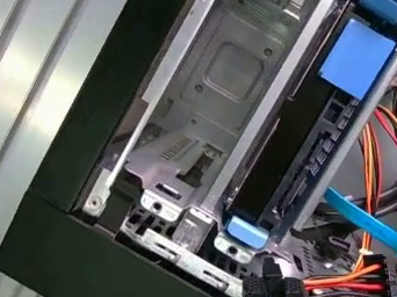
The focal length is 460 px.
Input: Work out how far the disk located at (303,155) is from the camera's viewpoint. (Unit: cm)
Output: Roughly 18.7 centimeters.
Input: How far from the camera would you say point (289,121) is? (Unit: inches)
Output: Roughly 7.3 inches.
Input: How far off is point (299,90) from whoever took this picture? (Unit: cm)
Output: Roughly 18.3 centimeters.
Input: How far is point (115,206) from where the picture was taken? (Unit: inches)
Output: Roughly 7.3 inches.
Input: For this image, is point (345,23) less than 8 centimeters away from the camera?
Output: No.
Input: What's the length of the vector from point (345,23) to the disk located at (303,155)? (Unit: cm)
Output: Roughly 5.6 centimeters.
